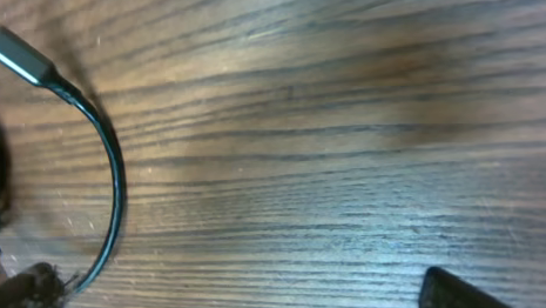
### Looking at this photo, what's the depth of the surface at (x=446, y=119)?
12.6 cm

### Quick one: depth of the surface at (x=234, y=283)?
16.9 cm

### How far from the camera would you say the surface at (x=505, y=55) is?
11.6 cm

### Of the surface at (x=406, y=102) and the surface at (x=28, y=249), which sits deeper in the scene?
The surface at (x=28, y=249)

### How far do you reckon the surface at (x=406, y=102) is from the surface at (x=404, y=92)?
0.4 cm

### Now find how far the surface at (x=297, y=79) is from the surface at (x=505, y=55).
6.2 cm

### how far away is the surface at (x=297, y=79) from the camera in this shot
13.3 cm

